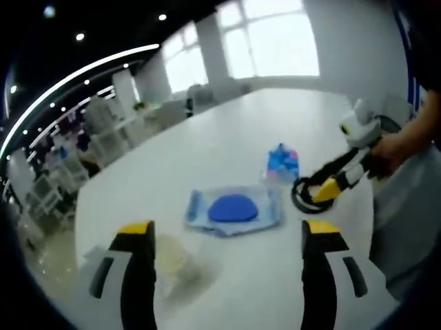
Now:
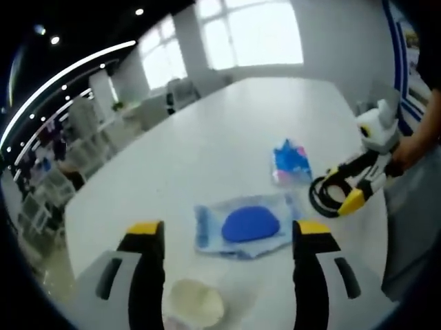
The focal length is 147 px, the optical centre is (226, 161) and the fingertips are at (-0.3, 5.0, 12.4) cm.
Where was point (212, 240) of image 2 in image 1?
[199, 217]
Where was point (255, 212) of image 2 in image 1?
[239, 200]
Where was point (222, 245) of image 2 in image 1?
[206, 222]
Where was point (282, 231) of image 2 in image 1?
[258, 217]
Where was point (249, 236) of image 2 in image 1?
[229, 218]
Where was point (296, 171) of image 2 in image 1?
[282, 170]
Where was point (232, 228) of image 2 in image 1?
[217, 210]
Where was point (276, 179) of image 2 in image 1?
[264, 176]
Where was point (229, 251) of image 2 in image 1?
[210, 227]
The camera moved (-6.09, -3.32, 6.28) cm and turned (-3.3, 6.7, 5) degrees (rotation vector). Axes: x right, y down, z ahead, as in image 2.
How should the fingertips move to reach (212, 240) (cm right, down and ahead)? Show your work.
Match in image 1: (199, 217)
Lens distortion: too large to triangulate
Depth by eye ≈ 24.8 cm
Right of the camera ≈ -2.6 cm
Down from the camera ≈ 14.9 cm
From the fingertips = (right, down, depth) - fingertips = (-2.6, 14.9, 24.8) - (-0.3, 5.0, 12.4) = (-2.3, 9.9, 12.4) cm
Would the fingertips close on that exact spot? no
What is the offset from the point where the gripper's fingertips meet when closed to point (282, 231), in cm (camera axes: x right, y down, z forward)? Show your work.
Match in image 1: (258, 217)
Lens distortion: too large to triangulate
Depth by eye ≈ 23.7 cm
Right of the camera ≈ 10.4 cm
Down from the camera ≈ 13.1 cm
From the fingertips = (right, down, depth) - fingertips = (10.4, 13.1, 23.7) - (-0.3, 5.0, 12.4) = (10.7, 8.1, 11.3) cm
Would the fingertips close on that exact spot? no
